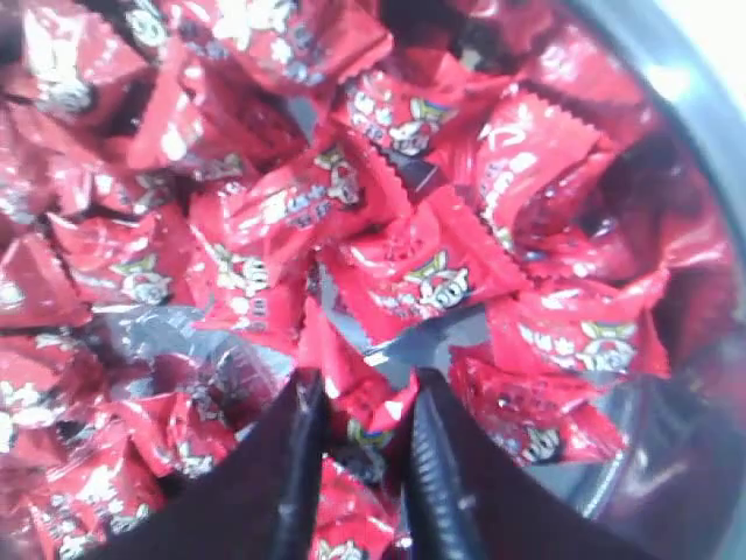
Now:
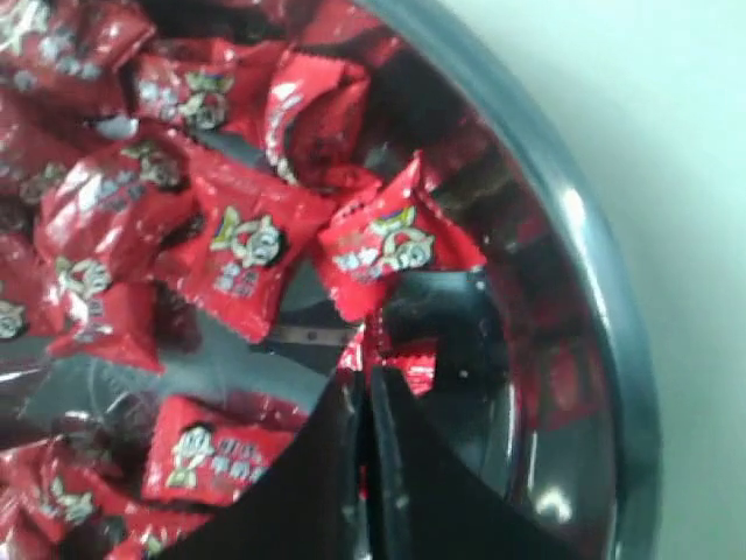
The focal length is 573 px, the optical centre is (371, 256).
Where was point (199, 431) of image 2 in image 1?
hidden
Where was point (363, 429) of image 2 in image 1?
on the gripper
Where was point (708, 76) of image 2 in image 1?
out of view
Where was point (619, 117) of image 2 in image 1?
out of view
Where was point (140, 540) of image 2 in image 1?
hidden
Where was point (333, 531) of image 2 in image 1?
on the gripper
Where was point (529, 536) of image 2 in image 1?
on the gripper
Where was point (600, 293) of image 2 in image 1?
out of view
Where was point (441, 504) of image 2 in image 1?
on the gripper
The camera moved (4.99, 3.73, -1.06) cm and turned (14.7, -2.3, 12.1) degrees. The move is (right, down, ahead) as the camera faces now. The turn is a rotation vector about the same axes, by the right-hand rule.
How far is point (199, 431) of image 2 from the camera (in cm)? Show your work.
In image 1: hidden, so can't triangulate
Depth by eye ≈ 14.2 cm
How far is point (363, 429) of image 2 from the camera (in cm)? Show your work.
In image 1: it moves with the camera, so can't triangulate
Depth by eye ≈ 9.5 cm
